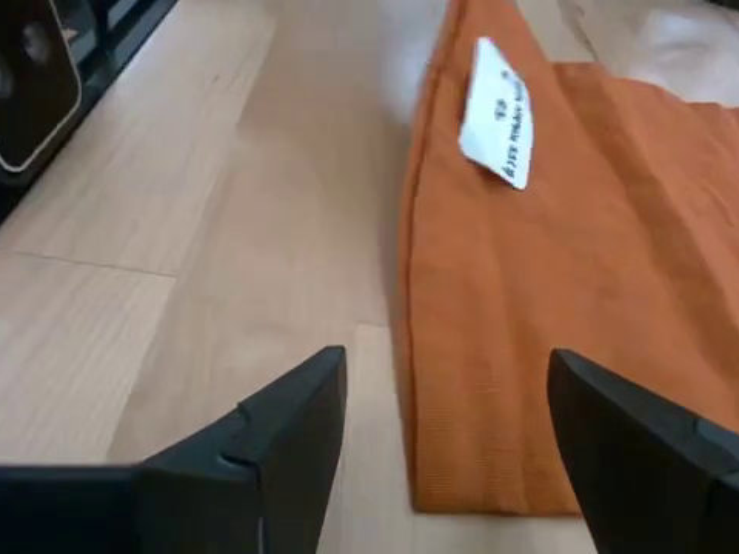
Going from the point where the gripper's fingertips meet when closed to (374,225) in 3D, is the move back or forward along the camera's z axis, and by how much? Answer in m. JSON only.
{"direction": "forward", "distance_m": 0.049}

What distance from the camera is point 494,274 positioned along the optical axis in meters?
0.151

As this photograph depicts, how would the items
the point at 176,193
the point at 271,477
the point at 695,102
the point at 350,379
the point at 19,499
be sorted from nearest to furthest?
the point at 19,499 → the point at 271,477 → the point at 350,379 → the point at 176,193 → the point at 695,102

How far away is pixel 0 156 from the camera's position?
0.396 ft

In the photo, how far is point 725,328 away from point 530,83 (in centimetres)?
15.0

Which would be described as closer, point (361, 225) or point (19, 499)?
point (19, 499)

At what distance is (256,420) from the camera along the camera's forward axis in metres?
0.071

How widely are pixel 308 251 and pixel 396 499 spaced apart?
71 mm

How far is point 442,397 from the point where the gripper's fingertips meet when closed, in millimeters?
15

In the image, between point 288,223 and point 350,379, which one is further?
point 288,223

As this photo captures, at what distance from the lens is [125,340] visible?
115 mm

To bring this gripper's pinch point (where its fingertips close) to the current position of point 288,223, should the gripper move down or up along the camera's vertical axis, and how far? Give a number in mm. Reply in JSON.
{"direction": "up", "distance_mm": 35}

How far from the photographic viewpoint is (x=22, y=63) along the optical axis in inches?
4.91

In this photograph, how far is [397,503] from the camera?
0.102m

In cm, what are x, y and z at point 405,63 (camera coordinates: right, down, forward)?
(1.8, -10.2, 23.8)

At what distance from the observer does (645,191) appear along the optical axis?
19.6cm

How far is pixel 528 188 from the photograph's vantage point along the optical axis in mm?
186

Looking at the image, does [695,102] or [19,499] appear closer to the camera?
[19,499]

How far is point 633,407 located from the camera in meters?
0.074

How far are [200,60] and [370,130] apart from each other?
7.3 centimetres

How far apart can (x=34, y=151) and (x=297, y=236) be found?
0.227 feet

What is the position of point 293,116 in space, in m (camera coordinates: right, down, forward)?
(-0.028, -0.060, 0.189)

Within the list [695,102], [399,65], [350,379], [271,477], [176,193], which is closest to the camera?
[271,477]

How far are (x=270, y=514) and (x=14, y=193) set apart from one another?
115 mm

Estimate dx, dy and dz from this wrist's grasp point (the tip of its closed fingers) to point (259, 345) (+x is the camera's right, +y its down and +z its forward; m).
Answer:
(-0.044, -0.003, 0.012)

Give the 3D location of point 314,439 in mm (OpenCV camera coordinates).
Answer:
(-8, 26, 79)

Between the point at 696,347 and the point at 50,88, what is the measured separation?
0.199 meters
